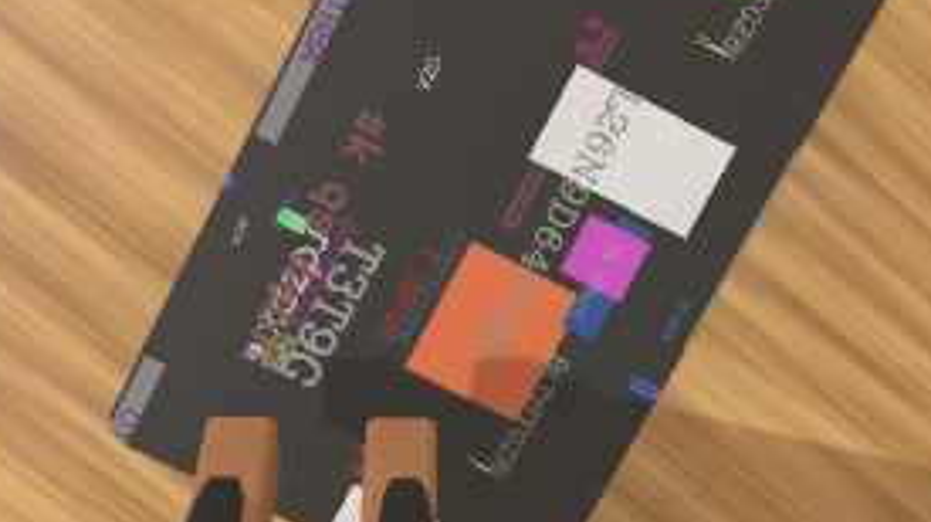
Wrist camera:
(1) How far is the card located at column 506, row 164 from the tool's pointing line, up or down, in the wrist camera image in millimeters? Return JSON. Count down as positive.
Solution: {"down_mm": -17}
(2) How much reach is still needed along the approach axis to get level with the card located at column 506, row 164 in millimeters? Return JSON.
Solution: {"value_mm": 27}
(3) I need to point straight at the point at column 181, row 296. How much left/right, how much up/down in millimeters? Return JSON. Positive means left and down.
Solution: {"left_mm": 17, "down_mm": -4}
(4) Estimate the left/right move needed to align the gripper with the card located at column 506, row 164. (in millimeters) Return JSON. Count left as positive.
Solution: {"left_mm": -19}
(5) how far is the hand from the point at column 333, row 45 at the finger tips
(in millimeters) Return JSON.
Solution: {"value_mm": 43}
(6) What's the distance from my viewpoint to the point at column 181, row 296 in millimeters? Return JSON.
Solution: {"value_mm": 165}
